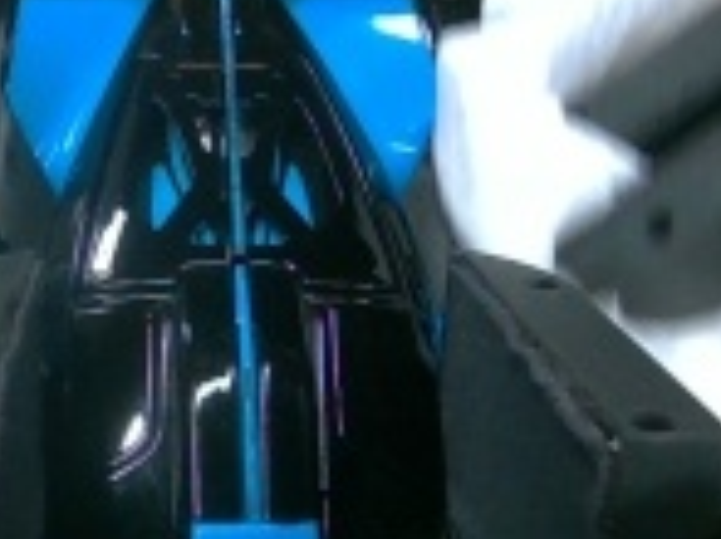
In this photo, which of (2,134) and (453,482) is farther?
(2,134)

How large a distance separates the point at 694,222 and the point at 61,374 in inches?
2.57

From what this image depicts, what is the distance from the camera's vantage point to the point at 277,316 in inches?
4.16

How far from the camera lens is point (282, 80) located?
12.9cm

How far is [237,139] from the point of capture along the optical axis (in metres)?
0.121

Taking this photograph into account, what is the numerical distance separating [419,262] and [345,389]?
1.7cm

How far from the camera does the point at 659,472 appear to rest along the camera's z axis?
6.8 centimetres

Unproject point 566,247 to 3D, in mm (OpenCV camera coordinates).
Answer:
(19, -2, 111)

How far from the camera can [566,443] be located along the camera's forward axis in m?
0.073

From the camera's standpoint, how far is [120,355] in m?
0.097

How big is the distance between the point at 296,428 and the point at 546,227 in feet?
0.108

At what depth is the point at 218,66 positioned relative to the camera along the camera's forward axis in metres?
0.128

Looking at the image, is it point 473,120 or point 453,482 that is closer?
point 453,482

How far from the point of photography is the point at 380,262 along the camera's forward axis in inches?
4.41

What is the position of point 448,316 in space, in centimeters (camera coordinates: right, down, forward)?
(0.7, 0.4, 9.5)

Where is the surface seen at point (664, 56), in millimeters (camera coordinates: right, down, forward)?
(30, -22, 116)

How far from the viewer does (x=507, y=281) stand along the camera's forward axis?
90mm

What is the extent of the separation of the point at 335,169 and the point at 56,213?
0.105 feet

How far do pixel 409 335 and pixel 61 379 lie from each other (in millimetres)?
33

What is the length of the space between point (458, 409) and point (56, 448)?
0.115 ft
